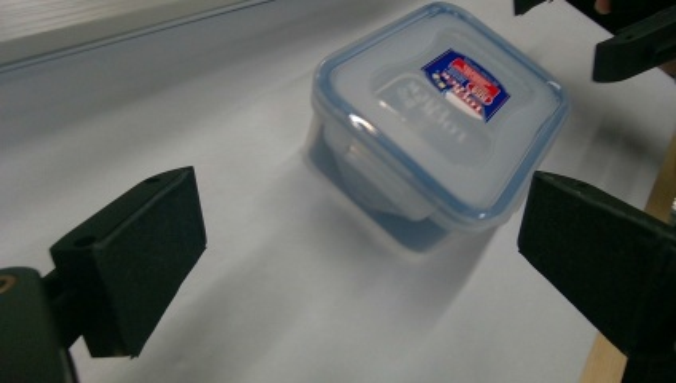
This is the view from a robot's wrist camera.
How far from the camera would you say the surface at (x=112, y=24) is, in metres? It's roughly 0.167 metres from the lens.
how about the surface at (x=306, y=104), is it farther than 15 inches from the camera nope
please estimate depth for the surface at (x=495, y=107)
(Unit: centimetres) 15.2 centimetres, roughly.
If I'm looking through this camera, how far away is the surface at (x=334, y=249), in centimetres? About 15.4 centimetres.
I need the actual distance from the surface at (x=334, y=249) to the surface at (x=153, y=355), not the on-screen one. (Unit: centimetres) About 7.7 centimetres, straight-line.
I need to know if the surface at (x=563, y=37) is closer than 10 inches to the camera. nope
